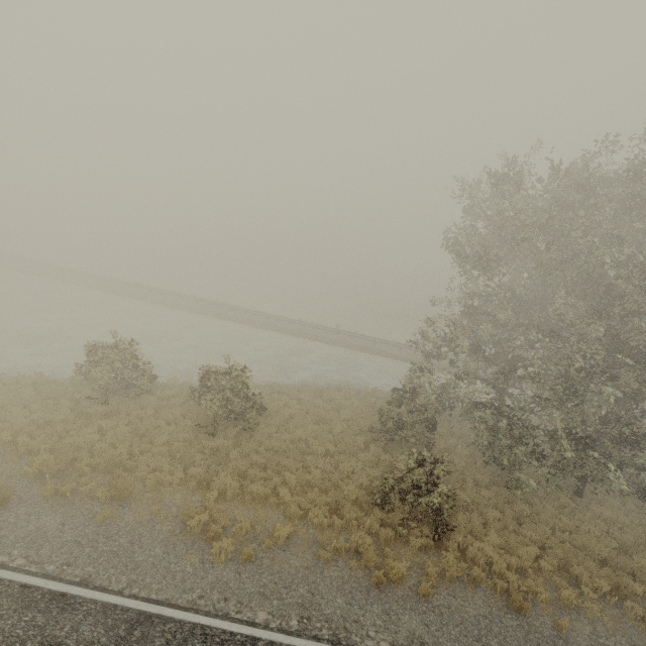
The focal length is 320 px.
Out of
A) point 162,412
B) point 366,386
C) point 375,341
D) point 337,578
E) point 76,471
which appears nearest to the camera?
point 337,578

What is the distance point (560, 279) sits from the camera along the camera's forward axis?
47.3 feet

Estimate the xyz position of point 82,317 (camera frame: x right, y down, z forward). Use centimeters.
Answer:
(-2030, -47, 2723)

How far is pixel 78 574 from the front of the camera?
7.68 m

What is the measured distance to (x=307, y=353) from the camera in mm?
30078

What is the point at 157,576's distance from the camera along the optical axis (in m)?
8.03

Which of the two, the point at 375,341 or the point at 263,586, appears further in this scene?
the point at 375,341

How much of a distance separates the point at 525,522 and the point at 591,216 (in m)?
12.3

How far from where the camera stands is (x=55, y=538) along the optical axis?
8.41 metres

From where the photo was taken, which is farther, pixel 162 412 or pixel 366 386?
pixel 366 386

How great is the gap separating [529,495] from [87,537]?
16868 mm

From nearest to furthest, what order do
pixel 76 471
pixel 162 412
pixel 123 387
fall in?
pixel 76 471
pixel 162 412
pixel 123 387

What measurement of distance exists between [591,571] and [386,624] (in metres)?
8.28

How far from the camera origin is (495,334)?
1647 cm

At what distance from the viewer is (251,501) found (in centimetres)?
1124

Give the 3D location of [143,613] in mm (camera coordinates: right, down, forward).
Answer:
(-3933, 6370, 7090)

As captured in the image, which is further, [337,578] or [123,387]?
[123,387]

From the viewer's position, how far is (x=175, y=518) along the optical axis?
9758mm

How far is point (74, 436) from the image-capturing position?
12.0 metres

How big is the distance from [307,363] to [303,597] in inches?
759

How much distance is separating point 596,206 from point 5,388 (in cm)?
2552
